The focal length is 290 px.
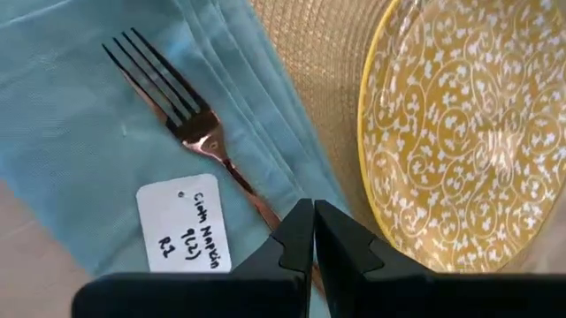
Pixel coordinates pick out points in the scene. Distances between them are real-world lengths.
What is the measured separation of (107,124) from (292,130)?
84 millimetres

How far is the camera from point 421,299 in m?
0.037

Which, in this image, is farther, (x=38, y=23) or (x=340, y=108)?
(x=340, y=108)

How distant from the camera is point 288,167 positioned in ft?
0.501

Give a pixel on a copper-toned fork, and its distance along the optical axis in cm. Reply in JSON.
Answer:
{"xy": [191, 124], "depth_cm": 13.1}

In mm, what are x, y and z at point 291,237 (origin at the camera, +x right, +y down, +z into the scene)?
(2, 19, 72)

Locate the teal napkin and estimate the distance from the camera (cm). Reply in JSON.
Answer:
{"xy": [80, 115], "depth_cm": 11.5}

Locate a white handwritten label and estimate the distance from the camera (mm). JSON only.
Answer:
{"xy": [184, 224], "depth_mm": 135}

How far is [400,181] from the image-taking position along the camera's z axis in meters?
0.181

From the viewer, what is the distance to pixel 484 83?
206 millimetres

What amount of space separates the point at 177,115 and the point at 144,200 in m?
0.041

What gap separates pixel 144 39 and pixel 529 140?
28.5 centimetres

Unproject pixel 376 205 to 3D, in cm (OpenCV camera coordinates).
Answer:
(5.1, 2.5, 16.0)

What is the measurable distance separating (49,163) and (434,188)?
0.700ft

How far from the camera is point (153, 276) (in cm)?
3.4

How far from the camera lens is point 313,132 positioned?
15.7 cm

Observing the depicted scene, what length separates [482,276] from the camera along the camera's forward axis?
0.113 feet

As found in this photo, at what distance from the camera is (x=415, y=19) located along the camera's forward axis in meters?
0.170

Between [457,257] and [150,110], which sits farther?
[457,257]
